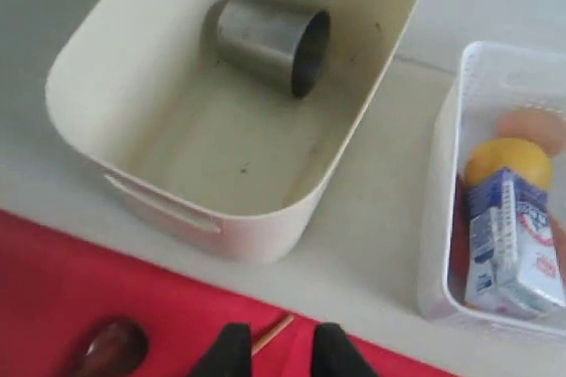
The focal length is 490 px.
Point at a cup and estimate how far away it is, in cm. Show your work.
Position in the image: (271, 39)
Edge pixels: (214, 39), (325, 56)
Apparent span = sqrt((325 - 214)^2 + (56 - 39)^2) = 112 px
Actual span: about 10.0 cm
Depth = focal length * actual span / apparent span = 490 * 10.0 / 112 = 43.8 cm
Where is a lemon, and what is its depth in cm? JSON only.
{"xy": [508, 162], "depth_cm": 38.0}
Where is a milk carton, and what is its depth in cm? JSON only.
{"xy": [512, 241], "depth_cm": 31.6}
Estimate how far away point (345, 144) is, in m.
0.28
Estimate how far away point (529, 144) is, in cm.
38.7
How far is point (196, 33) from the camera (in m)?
0.42
